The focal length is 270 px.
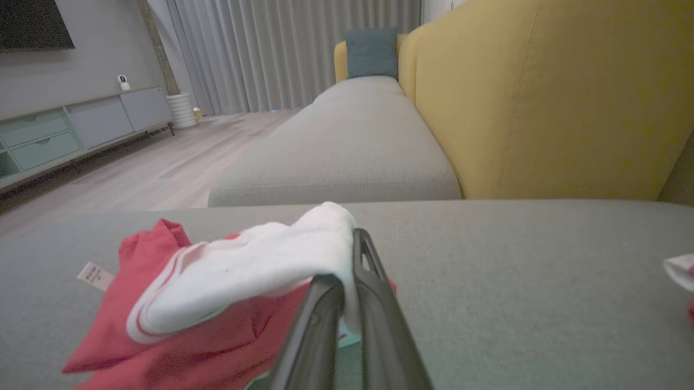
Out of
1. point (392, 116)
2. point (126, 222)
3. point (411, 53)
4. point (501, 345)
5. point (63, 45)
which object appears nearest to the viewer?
point (501, 345)

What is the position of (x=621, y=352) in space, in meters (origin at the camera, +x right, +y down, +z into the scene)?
(0.171, 0.085, 0.158)

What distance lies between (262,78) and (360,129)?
329.4 cm

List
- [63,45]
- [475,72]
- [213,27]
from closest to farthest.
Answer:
1. [475,72]
2. [63,45]
3. [213,27]

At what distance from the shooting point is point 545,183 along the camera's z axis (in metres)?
0.43

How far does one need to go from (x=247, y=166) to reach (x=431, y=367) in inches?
22.50

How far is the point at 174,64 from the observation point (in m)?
3.19

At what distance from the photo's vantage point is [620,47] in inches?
12.74

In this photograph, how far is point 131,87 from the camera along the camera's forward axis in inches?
103.21

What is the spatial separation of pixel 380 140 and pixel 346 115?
0.30 meters

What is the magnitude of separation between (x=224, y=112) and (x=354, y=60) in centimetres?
219.7

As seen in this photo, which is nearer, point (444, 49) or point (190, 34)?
point (444, 49)

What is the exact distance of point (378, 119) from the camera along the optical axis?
2.705 ft

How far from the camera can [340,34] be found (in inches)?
122.21

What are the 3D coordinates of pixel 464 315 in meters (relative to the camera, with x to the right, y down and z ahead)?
(0.084, 0.071, 0.190)

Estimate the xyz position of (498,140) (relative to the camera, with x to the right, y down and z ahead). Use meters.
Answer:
(0.249, -0.126, 0.436)

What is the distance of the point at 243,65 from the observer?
11.031 ft

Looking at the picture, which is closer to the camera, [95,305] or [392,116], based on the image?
[95,305]

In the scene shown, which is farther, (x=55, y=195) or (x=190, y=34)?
(x=190, y=34)

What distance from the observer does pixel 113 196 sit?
1.50 metres

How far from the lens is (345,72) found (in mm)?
2502

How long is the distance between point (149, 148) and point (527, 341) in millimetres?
3058

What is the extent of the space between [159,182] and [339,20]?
2713 millimetres
